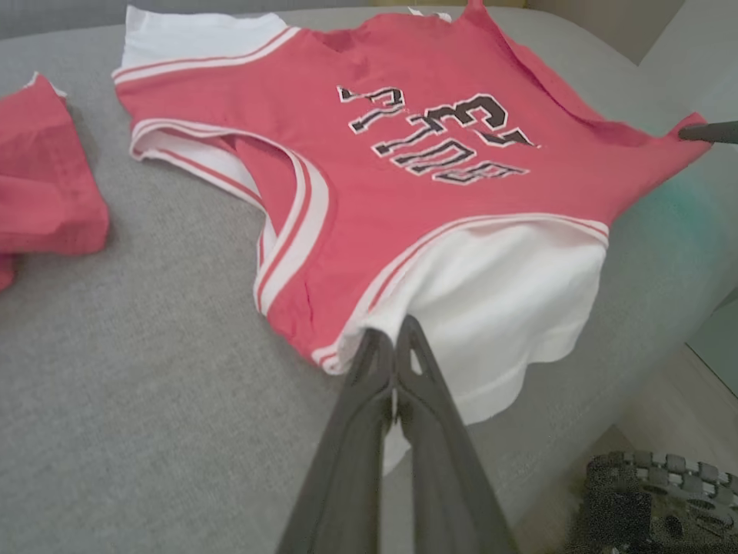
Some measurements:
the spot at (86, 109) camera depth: 259mm
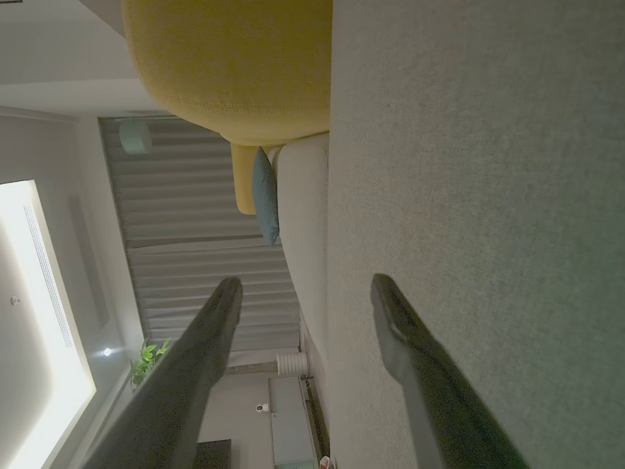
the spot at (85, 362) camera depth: 3209mm
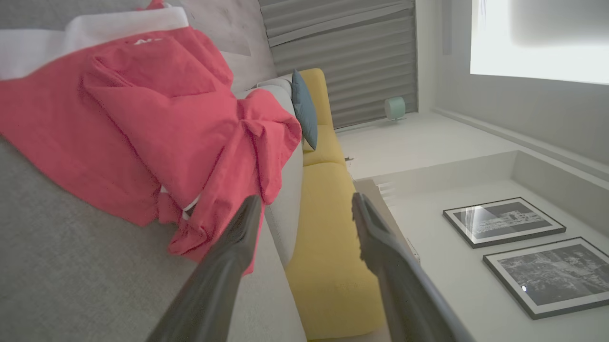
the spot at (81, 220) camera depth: 142mm
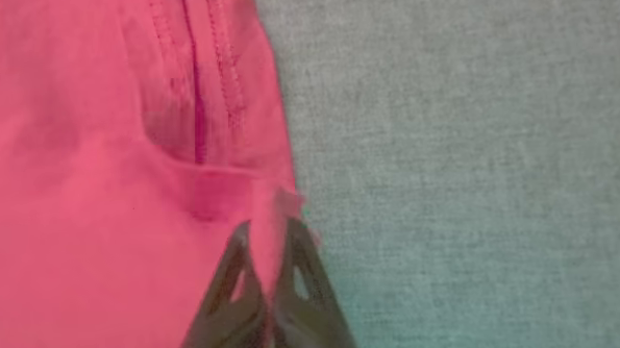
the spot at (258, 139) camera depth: 151mm
